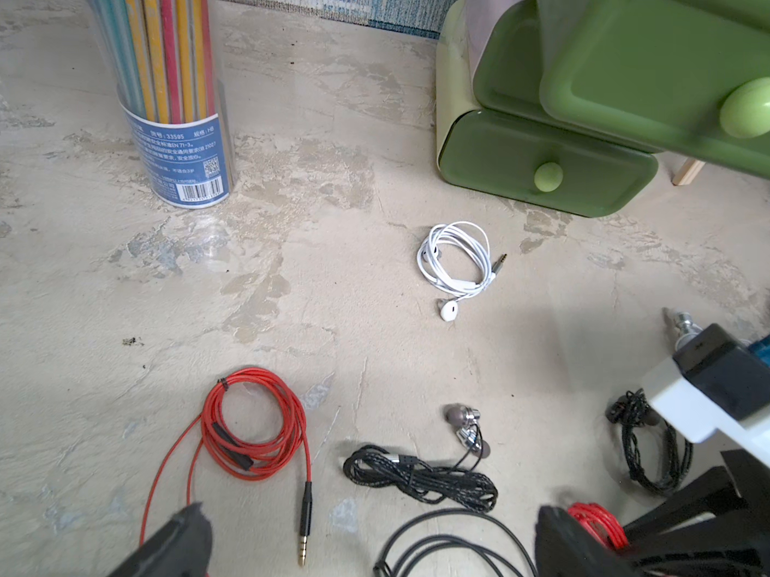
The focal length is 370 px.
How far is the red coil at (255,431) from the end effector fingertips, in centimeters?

14.9

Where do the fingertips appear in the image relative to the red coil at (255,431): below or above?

below

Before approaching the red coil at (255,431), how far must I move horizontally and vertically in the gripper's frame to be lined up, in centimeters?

7.4 left; 7.1 down

